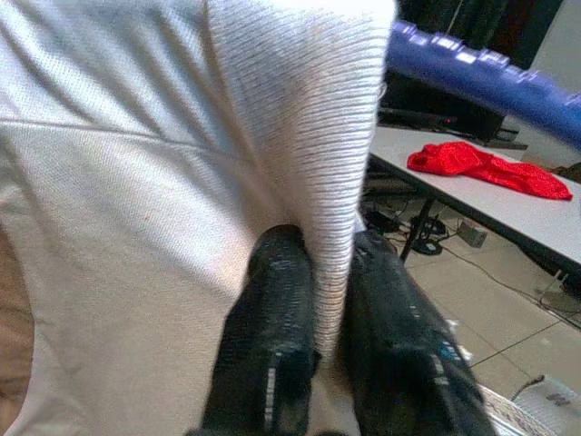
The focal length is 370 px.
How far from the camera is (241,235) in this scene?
10.4 cm

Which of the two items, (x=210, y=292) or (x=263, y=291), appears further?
(x=210, y=292)

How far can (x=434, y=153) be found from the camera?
2.646 feet

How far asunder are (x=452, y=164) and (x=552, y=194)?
0.779 ft

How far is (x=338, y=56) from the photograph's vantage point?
65 mm

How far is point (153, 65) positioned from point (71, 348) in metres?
0.128

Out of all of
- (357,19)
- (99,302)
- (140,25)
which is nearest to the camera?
(357,19)

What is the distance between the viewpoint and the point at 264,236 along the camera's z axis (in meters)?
0.078

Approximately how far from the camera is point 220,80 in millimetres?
84

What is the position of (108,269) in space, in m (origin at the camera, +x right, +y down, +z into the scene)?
(-0.060, 0.016, 0.119)

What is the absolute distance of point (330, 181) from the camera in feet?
0.223

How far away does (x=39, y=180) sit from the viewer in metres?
0.110

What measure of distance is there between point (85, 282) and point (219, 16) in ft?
0.327

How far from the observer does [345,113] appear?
65 mm

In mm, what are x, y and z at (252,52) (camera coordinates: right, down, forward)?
(-8, -33, 73)

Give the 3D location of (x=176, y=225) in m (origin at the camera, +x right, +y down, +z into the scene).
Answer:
(-0.034, 0.002, 0.106)

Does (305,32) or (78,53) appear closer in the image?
(305,32)

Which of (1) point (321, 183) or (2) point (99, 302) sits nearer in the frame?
(1) point (321, 183)

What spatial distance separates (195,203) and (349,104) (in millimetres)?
57

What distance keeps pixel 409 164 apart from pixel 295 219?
0.761 metres

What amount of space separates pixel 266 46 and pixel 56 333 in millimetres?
151

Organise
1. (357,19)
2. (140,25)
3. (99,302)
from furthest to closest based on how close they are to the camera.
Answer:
(99,302) > (140,25) > (357,19)

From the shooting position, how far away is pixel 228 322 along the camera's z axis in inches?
2.54
